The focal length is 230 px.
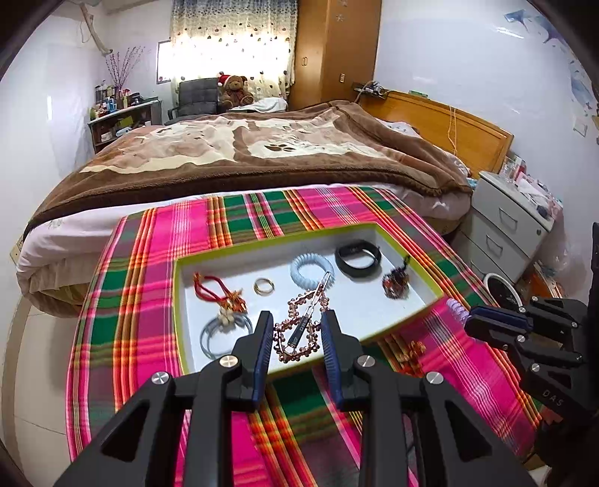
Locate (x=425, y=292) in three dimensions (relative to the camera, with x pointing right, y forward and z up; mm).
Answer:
(164, 256, -44)

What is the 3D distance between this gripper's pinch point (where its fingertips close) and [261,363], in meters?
0.052

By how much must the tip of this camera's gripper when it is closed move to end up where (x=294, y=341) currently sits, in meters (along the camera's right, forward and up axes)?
(0.000, -0.002, -0.014)

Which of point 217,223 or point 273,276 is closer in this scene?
point 273,276

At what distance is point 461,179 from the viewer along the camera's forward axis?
75.1cm

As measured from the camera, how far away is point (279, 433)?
0.480 ft

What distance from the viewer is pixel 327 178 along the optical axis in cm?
57.5

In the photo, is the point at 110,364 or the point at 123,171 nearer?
the point at 110,364

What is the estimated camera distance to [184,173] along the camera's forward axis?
492mm

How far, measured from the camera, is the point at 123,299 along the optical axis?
219 mm

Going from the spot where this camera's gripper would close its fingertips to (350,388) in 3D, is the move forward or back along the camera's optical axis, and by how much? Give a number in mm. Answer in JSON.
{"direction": "back", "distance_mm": 62}

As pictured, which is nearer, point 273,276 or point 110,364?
point 110,364

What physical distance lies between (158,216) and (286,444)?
38.1cm

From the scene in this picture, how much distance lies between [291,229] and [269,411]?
0.252 meters

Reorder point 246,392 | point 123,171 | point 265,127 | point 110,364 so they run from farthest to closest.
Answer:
point 265,127, point 123,171, point 110,364, point 246,392

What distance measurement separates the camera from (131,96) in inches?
57.15

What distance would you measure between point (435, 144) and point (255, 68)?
2.016 m

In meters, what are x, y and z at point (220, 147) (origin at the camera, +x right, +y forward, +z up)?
(-0.309, 0.835, 0.454)

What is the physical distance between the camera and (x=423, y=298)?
26.0cm

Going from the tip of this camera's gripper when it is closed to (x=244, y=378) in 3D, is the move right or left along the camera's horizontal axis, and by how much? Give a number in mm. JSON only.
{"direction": "left", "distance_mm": 18}

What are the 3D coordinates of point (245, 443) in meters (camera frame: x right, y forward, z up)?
(-0.040, 0.136, -0.147)

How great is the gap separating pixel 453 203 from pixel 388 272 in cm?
69.4

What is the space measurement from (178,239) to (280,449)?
30.0 centimetres

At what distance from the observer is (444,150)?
111.7 centimetres

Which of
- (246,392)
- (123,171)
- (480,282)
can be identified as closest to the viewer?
(246,392)

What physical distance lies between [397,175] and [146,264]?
0.690 m

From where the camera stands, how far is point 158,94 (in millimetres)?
1663
